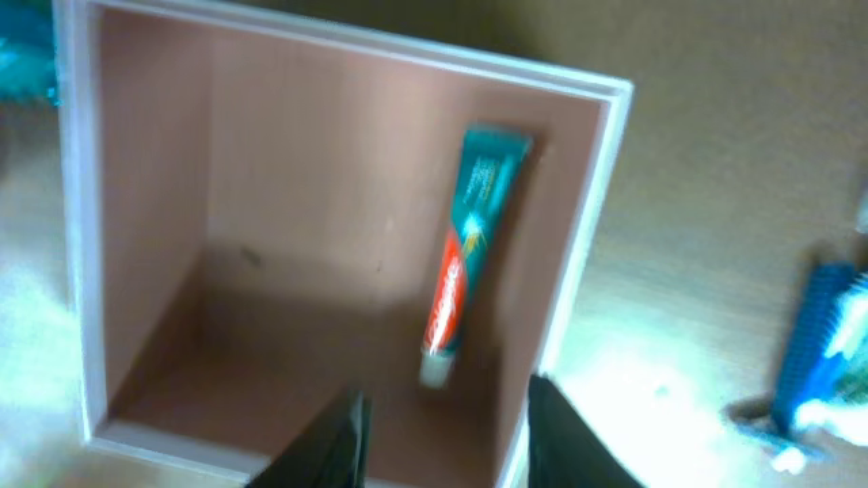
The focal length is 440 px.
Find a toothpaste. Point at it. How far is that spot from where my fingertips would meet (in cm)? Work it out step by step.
Where the fingertips would meet: at (429, 404), depth ≈ 9.5 cm
Toothpaste: at (495, 147), depth ≈ 23.2 cm
Ahead = object depth - fingertip depth = 23.2 - 9.5 = 13.7 cm
Right of the fingertips ≈ 3.5 cm
Down from the fingertips ≈ -8.5 cm
Distance = √(ahead² + right² + down²) = √(13.7² + 3.5² + (-8.5)²) = 16.5 cm
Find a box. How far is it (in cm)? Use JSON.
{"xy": [266, 124], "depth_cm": 24.8}
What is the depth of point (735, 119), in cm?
22.7
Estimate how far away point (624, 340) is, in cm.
26.5
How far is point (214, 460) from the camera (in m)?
0.215
